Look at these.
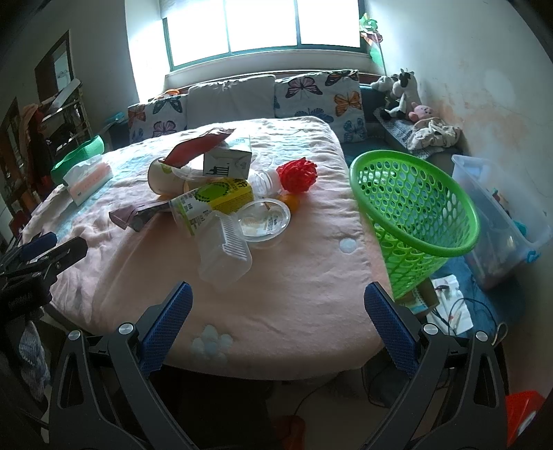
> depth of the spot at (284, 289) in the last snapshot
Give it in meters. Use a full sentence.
The scene depth at the spot at (284, 289) in the last snapshot is 0.212 meters.
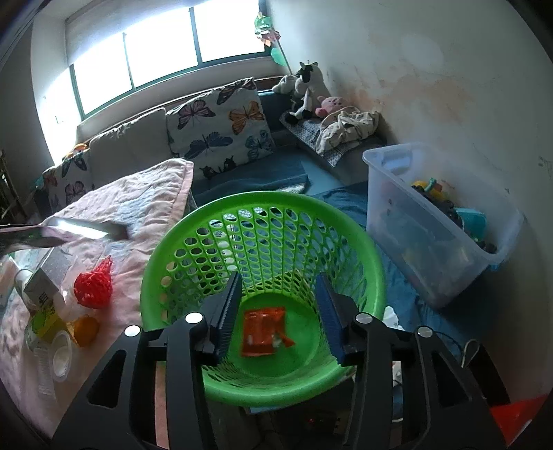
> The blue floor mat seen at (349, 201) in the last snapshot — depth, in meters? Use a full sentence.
The image puts the blue floor mat seen at (349, 201) in the last snapshot at a depth of 0.770 meters.
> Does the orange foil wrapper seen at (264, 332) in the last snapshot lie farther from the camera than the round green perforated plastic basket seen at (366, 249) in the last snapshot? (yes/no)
Yes.
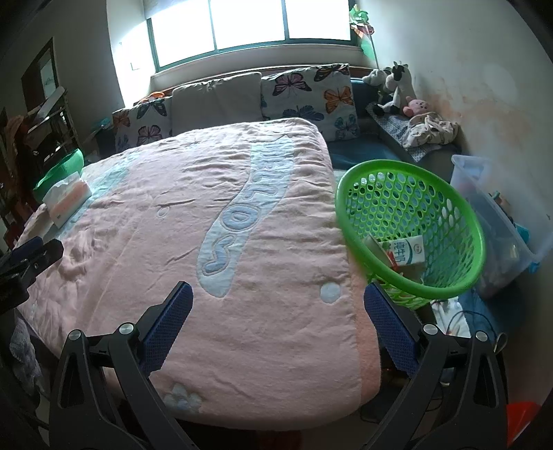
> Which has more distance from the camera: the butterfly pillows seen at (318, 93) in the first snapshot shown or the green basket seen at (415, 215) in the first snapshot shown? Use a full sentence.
Of the green basket seen at (415, 215) in the first snapshot shown and the butterfly pillows seen at (318, 93) in the first snapshot shown, the one with the larger depth is the butterfly pillows.
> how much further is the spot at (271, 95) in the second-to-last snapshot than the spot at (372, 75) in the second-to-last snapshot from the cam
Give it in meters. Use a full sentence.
Depth-wise, the spot at (271, 95) in the second-to-last snapshot exceeds the spot at (372, 75) in the second-to-last snapshot by 0.448 meters.
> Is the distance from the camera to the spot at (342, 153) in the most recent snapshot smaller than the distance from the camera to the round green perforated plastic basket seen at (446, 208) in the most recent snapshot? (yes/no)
No.
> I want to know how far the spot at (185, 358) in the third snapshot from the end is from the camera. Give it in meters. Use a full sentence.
The depth of the spot at (185, 358) in the third snapshot from the end is 0.166 meters.
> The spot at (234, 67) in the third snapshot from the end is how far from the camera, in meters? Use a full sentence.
From the lens, the spot at (234, 67) in the third snapshot from the end is about 1.605 meters away.
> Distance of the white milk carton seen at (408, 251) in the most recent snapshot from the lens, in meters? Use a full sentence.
The camera is separated from the white milk carton seen at (408, 251) in the most recent snapshot by 0.363 meters.
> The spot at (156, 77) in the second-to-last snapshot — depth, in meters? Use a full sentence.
The spot at (156, 77) in the second-to-last snapshot appears at a camera distance of 1.415 meters.
